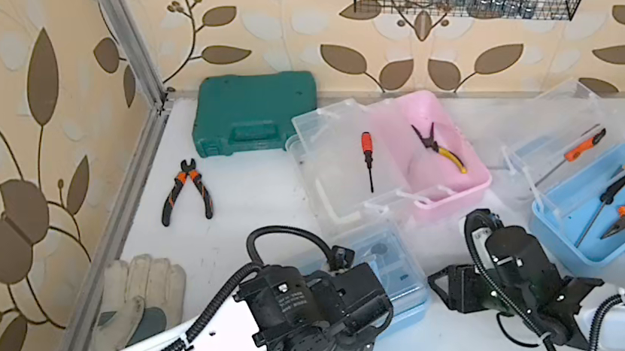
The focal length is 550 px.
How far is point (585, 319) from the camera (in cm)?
62.2
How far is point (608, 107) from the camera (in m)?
1.218
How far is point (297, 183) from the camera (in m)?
1.069
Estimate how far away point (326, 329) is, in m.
0.516
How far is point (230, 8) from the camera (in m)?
1.092
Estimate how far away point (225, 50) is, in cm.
117.1
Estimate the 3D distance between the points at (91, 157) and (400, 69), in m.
0.635
